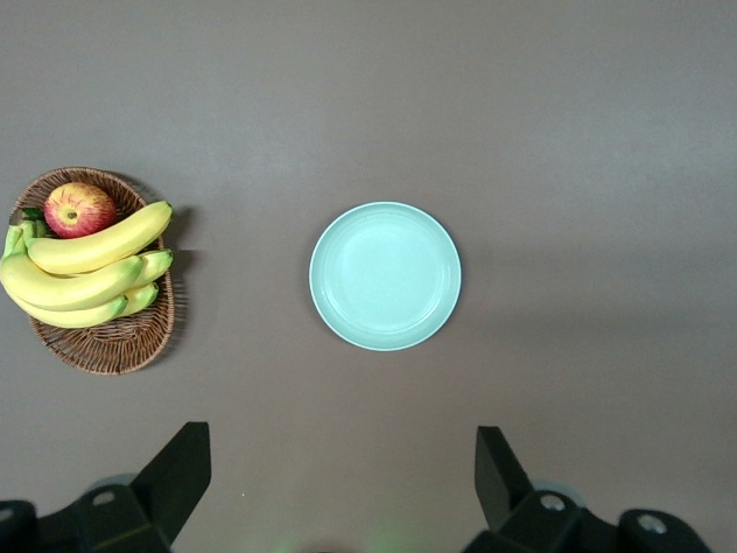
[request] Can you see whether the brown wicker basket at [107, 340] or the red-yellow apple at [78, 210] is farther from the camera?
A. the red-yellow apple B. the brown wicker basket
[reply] B
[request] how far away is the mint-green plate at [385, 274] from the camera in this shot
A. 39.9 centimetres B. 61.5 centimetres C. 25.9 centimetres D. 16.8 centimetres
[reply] B
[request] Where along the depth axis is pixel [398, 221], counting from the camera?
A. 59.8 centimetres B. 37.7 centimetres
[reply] A
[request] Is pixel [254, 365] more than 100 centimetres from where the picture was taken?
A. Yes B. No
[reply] B
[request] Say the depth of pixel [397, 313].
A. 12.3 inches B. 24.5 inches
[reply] B
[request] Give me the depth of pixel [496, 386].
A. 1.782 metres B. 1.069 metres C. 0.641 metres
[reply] C
